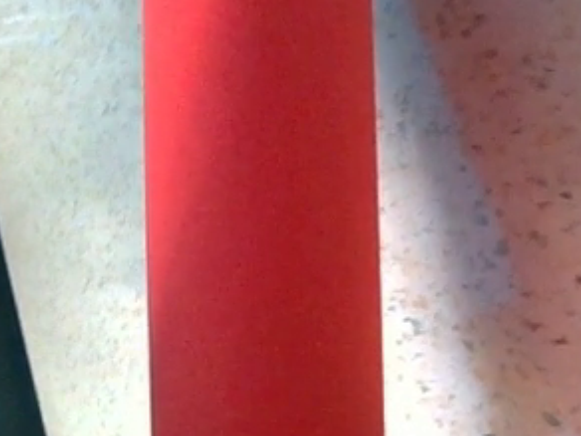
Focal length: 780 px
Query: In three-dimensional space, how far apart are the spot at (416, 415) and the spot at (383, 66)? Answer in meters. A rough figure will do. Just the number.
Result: 0.09
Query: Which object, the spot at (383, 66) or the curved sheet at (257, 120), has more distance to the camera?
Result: spot at (383, 66)
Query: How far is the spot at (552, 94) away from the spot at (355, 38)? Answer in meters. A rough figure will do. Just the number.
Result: 0.07
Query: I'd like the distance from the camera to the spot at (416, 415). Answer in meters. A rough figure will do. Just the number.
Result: 0.20
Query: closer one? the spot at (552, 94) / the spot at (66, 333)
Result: spot at (552, 94)
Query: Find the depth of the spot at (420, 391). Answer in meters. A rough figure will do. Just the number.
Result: 0.19
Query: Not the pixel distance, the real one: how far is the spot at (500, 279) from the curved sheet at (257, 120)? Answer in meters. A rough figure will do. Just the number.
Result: 0.10
